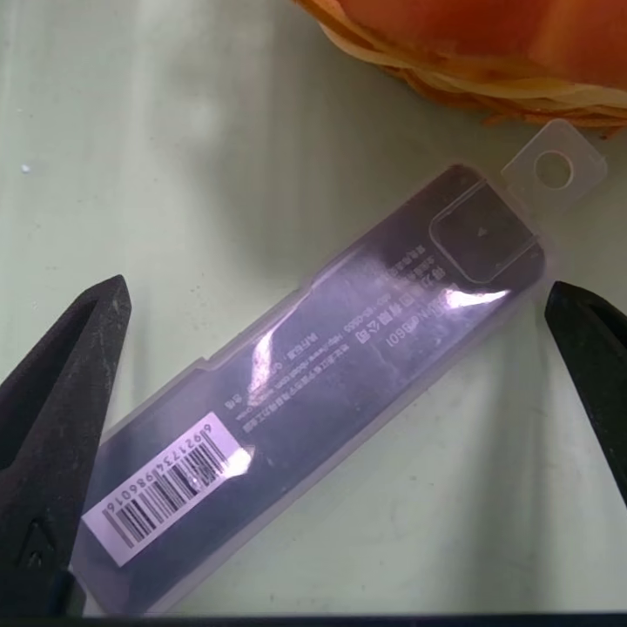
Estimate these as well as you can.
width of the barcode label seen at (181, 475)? I'd estimate 1.3 centimeters.
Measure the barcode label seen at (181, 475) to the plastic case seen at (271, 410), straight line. Roughly 2.3 centimeters in a straight line.
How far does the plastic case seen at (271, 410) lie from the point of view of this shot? About 11.9 centimeters from the camera.
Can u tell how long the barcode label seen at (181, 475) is Probably 3.4 centimeters.
